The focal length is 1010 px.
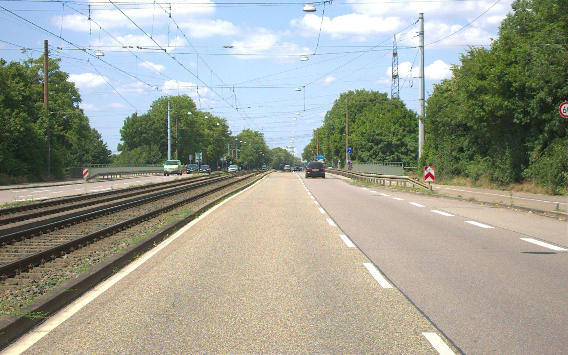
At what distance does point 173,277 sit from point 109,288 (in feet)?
4.51

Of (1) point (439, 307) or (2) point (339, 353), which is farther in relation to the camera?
(1) point (439, 307)

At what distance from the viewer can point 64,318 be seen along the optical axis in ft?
32.2

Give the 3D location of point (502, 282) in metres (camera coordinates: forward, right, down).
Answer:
(12.89, 2.80, 1.37)

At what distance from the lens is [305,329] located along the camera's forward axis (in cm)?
927

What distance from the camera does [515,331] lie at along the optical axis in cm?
928

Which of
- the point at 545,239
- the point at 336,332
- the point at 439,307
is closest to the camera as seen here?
the point at 336,332

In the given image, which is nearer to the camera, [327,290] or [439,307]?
[439,307]

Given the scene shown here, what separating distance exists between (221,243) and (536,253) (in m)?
5.67

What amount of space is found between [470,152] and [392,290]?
50.3 m

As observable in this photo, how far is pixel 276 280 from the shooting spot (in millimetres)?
13036

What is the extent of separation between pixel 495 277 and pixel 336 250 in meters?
4.23

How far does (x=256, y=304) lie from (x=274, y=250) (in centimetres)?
650

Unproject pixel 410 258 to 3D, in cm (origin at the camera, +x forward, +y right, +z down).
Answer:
(1611, 205, 134)

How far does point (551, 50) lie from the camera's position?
40.9 metres

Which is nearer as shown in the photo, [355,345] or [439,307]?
[355,345]

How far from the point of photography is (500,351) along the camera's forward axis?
324 inches

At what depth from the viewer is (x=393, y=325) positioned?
9.52 m

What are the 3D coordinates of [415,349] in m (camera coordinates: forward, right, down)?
(8.30, 1.09, 1.43)

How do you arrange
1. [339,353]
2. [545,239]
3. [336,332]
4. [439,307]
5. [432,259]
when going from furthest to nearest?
1. [545,239]
2. [432,259]
3. [439,307]
4. [336,332]
5. [339,353]

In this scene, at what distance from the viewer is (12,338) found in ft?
27.1

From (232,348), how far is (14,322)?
6.28 ft

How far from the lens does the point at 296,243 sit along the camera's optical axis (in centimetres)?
1885
